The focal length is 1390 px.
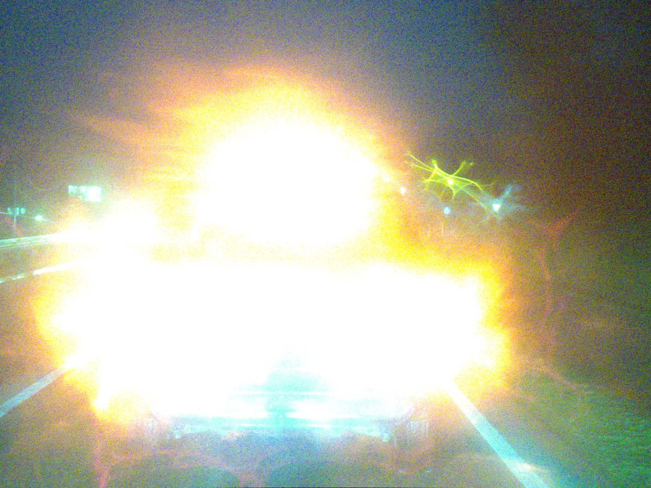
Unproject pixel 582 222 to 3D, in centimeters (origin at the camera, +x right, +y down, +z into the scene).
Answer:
(783, -66, 4263)

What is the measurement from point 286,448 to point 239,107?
1762 millimetres

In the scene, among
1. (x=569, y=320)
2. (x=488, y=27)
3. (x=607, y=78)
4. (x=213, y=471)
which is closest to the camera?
(x=213, y=471)

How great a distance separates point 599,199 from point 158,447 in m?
33.0

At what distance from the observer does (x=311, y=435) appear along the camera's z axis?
23.6 ft

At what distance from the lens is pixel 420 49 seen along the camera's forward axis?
7175mm

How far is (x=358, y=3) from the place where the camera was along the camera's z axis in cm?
711

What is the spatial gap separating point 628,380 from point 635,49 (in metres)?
26.4

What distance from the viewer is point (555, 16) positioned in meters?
43.4

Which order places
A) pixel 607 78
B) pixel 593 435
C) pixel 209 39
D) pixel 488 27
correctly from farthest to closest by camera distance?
1. pixel 488 27
2. pixel 607 78
3. pixel 593 435
4. pixel 209 39

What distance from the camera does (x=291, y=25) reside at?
7.17 m

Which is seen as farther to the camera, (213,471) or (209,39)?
(213,471)

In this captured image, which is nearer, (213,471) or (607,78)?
(213,471)

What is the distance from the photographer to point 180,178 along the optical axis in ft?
24.4

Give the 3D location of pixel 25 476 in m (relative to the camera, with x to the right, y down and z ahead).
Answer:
(-1.70, 1.31, 7.90)

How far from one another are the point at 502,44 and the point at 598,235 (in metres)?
8.07

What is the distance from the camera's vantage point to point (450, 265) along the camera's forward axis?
24.0 ft

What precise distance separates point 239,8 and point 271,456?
230 cm

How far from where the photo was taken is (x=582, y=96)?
4289cm

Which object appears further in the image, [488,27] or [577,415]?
[488,27]

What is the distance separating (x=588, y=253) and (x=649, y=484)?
2941 centimetres

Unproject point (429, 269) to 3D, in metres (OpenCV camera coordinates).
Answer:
(0.54, 0.13, 7.26)

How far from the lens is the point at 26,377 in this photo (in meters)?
12.5
